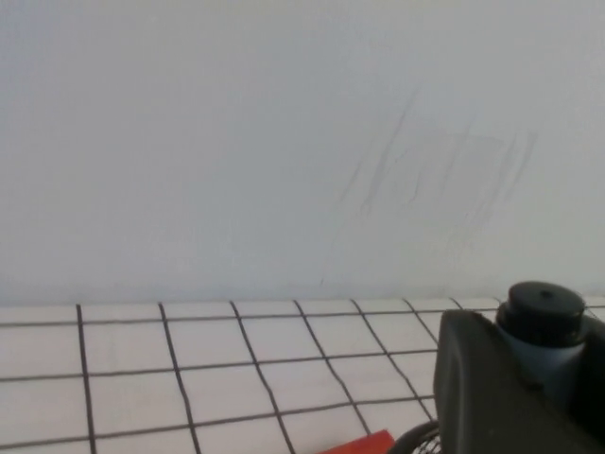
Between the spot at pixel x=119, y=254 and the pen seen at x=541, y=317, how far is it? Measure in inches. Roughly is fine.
about 11 inches
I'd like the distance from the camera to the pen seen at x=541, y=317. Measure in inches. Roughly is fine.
about 4 inches
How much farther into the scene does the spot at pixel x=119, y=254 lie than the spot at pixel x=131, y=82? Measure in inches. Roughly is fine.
about 2 inches
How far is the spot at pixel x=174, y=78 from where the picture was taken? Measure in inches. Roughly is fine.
about 12 inches
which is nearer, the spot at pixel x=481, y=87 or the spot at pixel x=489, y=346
the spot at pixel x=489, y=346
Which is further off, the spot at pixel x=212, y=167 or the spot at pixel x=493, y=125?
the spot at pixel x=493, y=125
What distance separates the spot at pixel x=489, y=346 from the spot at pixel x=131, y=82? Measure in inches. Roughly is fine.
about 10 inches
